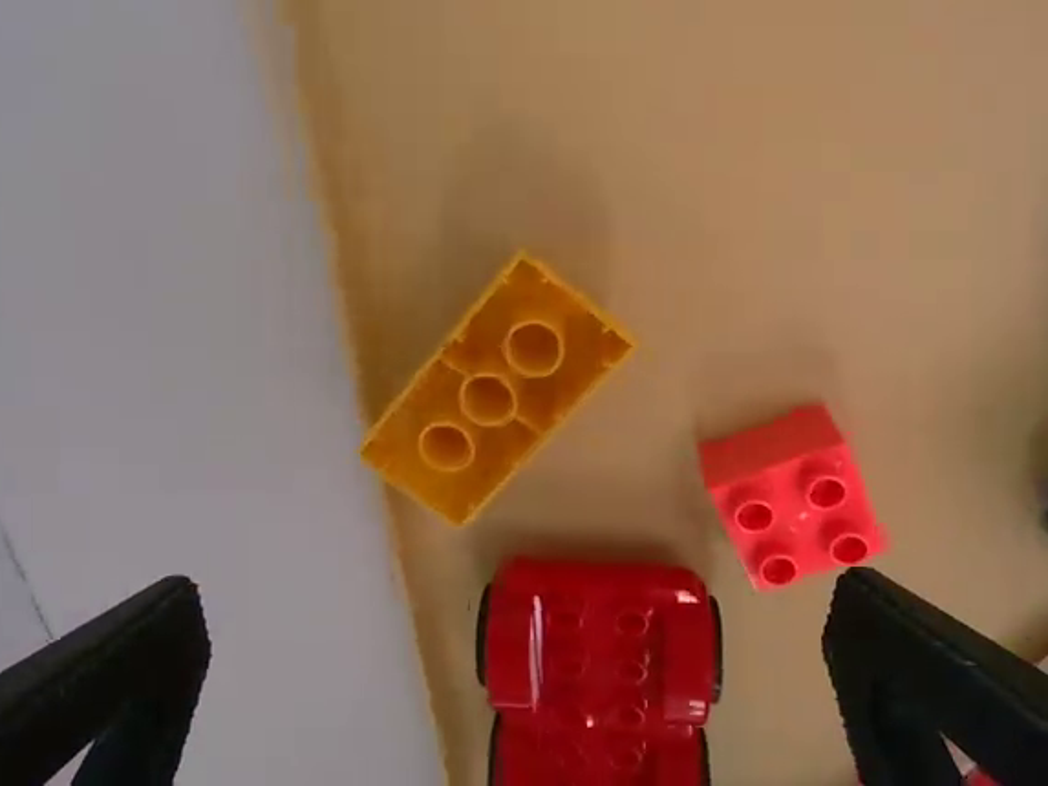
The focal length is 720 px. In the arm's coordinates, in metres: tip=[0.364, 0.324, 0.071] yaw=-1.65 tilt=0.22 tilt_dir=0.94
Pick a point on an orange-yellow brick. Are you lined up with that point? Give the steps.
Orange-yellow brick: pixel (498, 390)
Spot straight below the gripper: (577, 406)
Offset right in the image: about -0.018 m
Offset up in the image: about 0.003 m
Image right, in the arm's axes = (cos(yaw), sin(yaw)) = (cos(-1.65), sin(-1.65)) = (-0.079, -0.997)
Image up, in the arm's axes = (-sin(yaw), cos(yaw)) = (0.997, -0.079)
Move = offset right * image right + offset up * image up = -0.018 * (-0.079, -0.997) + 0.003 * (0.997, -0.079) = (0.004, 0.018) m
New position = tip + move = (0.364, 0.324) + (0.004, 0.018) = (0.368, 0.342) m
Length of the move = sqrt(0.004^2 + 0.018^2) = 0.018 m
Lined up (within 0.02 m)? 0.018 < 0.02, so yes
